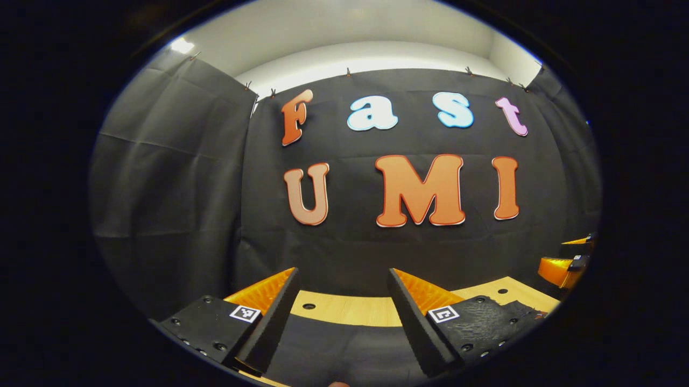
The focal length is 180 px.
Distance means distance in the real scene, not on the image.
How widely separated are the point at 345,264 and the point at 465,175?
0.726m

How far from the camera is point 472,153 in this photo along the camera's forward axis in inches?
21.73

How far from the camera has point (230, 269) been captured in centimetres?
76.1

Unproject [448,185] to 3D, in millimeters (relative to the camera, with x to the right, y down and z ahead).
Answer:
(441, -61, 639)

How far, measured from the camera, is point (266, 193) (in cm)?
89.2

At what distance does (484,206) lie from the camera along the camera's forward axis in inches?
20.76

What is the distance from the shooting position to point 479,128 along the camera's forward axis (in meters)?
0.512

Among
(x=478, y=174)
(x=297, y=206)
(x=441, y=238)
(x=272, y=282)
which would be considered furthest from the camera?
(x=297, y=206)

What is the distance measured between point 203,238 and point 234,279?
0.338 m

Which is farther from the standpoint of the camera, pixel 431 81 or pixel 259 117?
pixel 259 117

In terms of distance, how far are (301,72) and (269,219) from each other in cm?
115.4

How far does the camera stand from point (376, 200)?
752 millimetres

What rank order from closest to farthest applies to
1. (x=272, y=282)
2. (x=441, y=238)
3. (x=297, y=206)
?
1. (x=272, y=282)
2. (x=441, y=238)
3. (x=297, y=206)

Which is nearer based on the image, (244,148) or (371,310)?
(371,310)

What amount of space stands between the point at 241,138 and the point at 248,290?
115.9 cm

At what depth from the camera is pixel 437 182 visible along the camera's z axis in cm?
66.0

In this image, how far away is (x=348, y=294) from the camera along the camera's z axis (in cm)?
77.8

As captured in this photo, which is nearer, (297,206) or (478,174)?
(478,174)

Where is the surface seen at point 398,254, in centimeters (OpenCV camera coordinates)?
(25.0, 29.6, 73.2)

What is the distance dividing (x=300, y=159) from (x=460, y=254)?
3.056 feet

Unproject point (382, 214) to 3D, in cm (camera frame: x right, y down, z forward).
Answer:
(16.5, 8.2, 73.3)

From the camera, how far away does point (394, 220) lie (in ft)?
2.373

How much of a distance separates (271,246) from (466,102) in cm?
132.8
